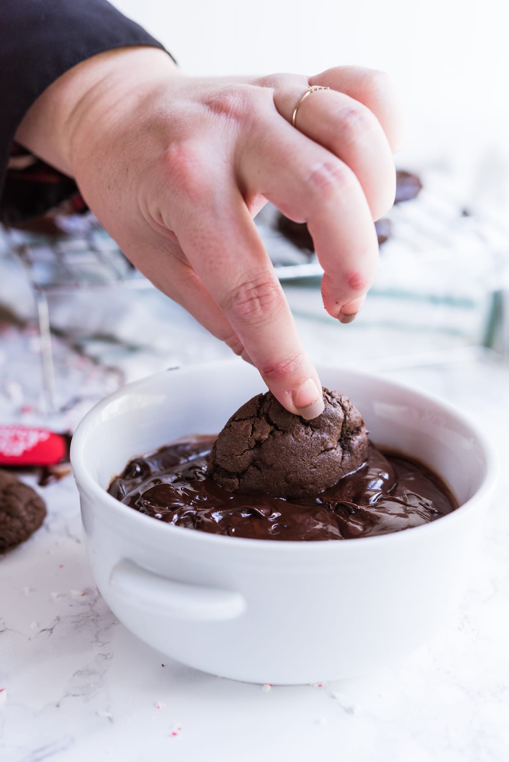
**Report the longest visible dimension of the chocolate cookie at x=288, y=448. Give it in cm. Round it.**
6cm

**What's the camera depth reading for the white ceramic bowl at x=275, y=577? Give it in cm. Round it.**
31cm

**Could you tell me the width of the white ceramic bowl at x=275, y=577? Give it in cm. Round it.**
12cm

**I want to know how far the chocolate cookie at x=288, y=448 is from the camera. Give it in cm. Round it.**
38cm

**How far apart are the white ceramic bowl at x=275, y=577 and the chocolate cookie at x=288, y=448 in real space, point to point? Give it in cm. Round it.**
8cm

